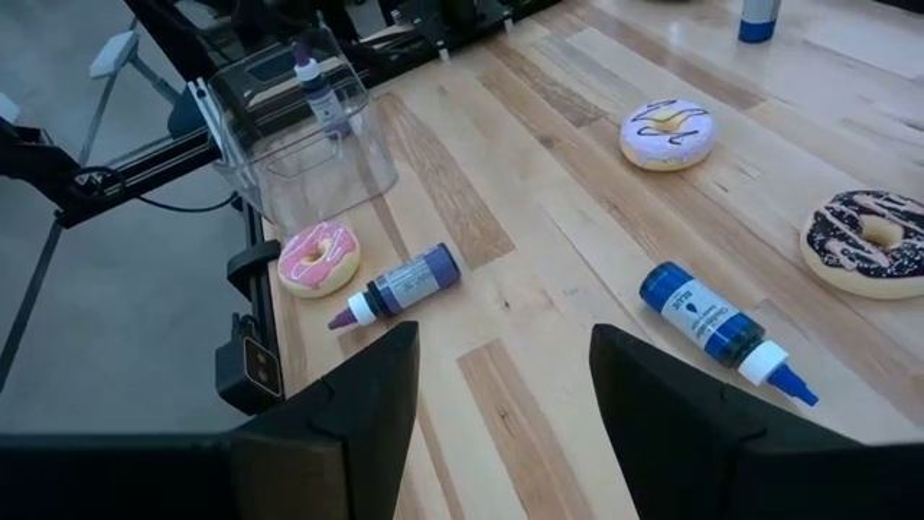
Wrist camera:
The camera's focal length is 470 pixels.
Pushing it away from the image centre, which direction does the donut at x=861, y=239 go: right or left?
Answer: right
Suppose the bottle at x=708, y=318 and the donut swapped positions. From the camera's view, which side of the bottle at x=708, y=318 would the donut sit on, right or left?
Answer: left
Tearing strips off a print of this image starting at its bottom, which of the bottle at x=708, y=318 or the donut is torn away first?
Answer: the bottle
